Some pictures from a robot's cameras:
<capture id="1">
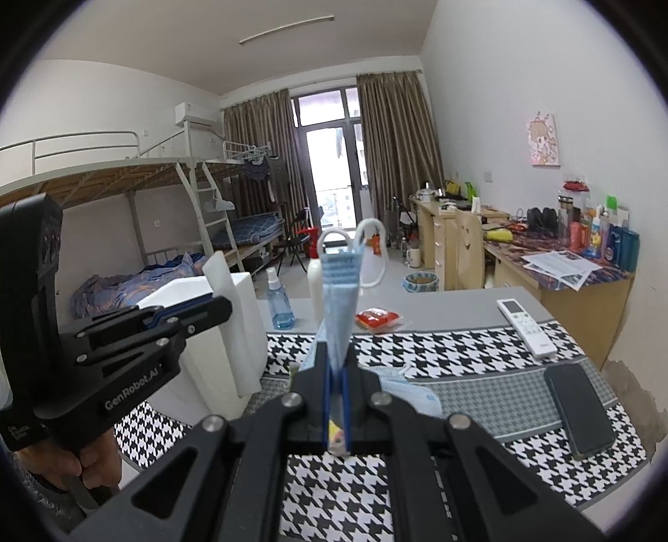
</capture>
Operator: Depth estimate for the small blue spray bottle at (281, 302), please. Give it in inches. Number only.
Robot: 20.1
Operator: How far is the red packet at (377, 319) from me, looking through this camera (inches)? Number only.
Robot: 18.5
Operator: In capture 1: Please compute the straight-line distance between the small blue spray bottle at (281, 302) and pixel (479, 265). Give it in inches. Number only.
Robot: 35.7
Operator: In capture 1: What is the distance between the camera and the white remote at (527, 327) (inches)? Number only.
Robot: 13.9
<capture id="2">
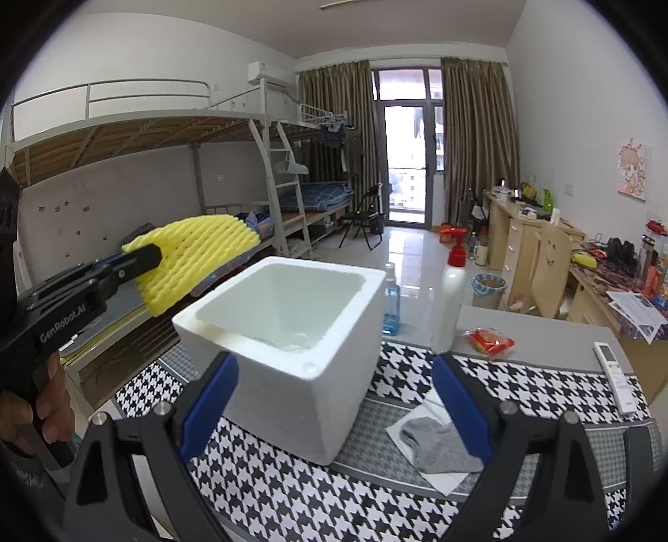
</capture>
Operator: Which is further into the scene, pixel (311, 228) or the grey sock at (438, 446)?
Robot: pixel (311, 228)
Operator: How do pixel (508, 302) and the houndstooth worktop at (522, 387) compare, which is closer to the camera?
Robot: houndstooth worktop at (522, 387)
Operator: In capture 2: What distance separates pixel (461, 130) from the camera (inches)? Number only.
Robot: 108.3
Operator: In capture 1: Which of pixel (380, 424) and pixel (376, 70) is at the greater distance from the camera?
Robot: pixel (376, 70)
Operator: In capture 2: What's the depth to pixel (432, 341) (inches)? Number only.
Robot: 15.0
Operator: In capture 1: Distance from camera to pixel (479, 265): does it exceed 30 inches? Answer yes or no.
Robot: Yes.
